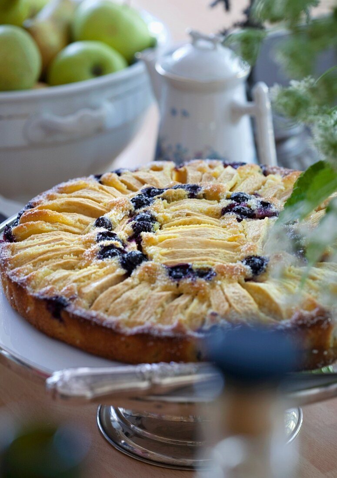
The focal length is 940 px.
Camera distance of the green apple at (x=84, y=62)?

108 cm.

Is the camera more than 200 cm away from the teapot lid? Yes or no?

No.

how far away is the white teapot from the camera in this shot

103 cm.

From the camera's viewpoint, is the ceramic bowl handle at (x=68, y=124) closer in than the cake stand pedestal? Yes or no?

No.

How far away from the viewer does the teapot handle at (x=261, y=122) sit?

102 cm.

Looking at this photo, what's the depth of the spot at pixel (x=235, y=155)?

104 cm.

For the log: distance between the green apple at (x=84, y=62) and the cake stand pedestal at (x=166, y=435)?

50 cm.

